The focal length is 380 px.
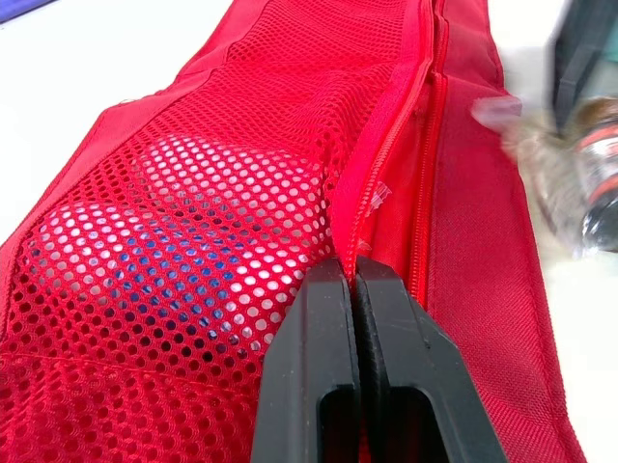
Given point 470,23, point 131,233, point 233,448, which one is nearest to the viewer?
point 233,448

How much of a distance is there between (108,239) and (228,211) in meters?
0.033

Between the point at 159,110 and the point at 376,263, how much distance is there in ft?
0.362

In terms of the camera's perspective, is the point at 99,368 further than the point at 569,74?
No

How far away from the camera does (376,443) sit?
6.3 cm

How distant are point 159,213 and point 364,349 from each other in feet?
0.245

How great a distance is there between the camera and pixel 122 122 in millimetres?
155

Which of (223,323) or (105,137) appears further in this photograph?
(105,137)

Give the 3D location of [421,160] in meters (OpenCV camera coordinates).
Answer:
(0.040, -0.028, 0.141)

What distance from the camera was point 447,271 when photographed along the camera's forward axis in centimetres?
11.9

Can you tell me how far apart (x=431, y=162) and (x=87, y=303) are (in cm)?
12.0

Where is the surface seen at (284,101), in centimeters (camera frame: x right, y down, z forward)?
(-1.1, -5.2, 14.8)

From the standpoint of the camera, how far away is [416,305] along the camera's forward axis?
6.9cm

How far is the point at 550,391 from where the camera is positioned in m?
0.100

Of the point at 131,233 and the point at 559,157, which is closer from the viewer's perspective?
the point at 131,233

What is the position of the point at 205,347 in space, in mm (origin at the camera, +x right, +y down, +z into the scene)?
(-25, 26, 87)

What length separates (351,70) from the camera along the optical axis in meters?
0.159

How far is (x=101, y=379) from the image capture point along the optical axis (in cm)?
8.4

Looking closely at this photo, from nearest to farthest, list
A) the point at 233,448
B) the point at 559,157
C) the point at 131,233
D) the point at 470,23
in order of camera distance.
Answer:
the point at 233,448, the point at 131,233, the point at 559,157, the point at 470,23

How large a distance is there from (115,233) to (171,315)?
0.031m

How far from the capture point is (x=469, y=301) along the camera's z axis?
114 mm

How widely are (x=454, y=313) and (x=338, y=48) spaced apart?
0.125 meters

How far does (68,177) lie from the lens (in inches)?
5.36
